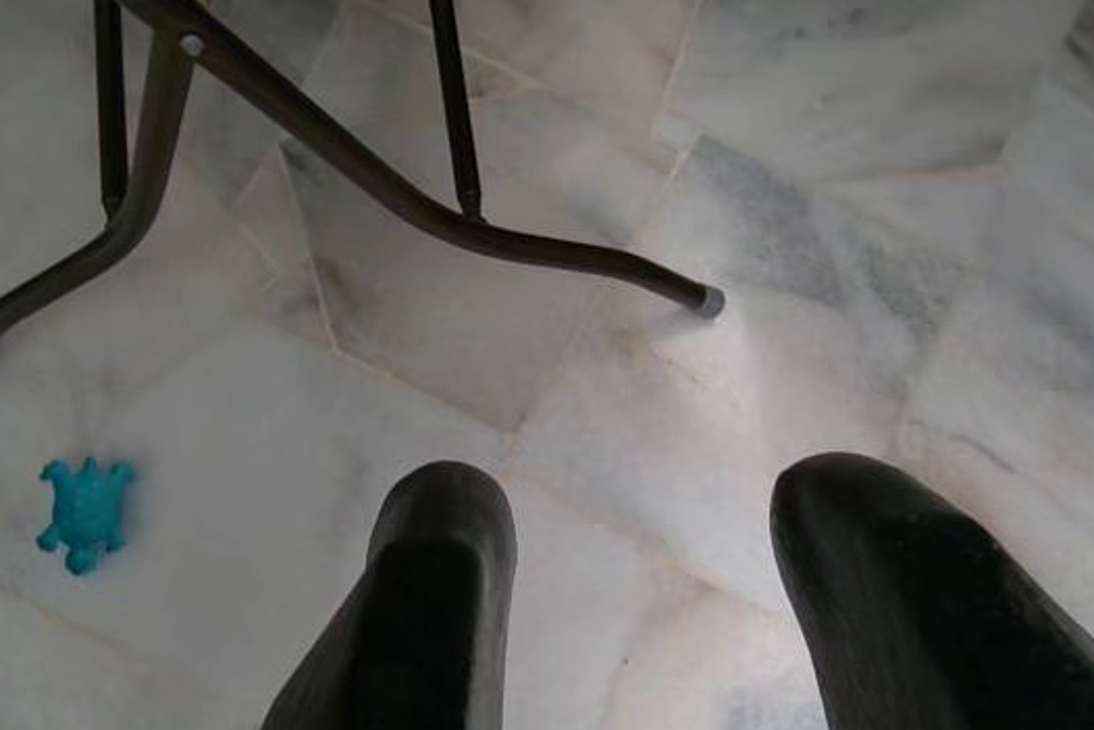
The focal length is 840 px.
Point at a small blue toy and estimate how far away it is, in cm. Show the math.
Pixel: (86, 510)
Edges: (74, 572), (89, 459)
Size in pixels = √((89 - 74)² + (572 - 459)²) = 114 px
True size ≈ 8.9 cm
Depth = focal length × true size / size in pixels = 840 × 8.9 / 114 = 65.6 cm
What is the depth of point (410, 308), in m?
0.721
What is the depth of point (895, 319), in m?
0.747
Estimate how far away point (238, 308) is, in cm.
71.5
